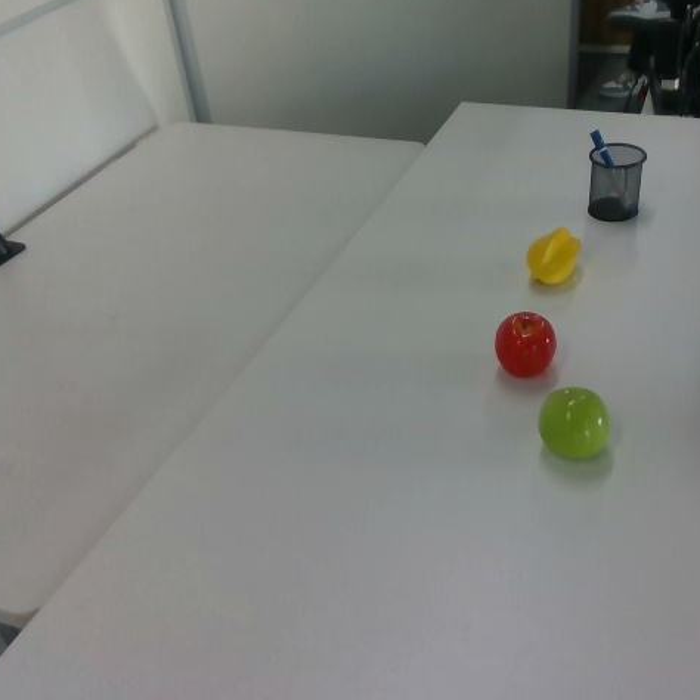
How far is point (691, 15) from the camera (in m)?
0.998
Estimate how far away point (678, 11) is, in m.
0.991
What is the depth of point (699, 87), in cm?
109.9
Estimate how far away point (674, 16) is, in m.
0.996
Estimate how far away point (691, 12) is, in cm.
99.5
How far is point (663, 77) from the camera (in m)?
1.001
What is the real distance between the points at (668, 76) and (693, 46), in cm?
4.9
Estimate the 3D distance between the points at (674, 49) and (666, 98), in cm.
6.1
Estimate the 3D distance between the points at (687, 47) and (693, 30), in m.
0.021
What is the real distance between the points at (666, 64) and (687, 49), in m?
0.026
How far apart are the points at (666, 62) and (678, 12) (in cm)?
5.4
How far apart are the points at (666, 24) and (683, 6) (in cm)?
3.3
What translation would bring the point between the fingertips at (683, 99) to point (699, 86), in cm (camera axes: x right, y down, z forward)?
2.8, -2.3, 2.6
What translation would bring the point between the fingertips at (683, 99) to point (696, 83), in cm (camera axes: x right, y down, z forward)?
2.4, -2.7, 2.6
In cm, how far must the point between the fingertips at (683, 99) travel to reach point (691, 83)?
4.5
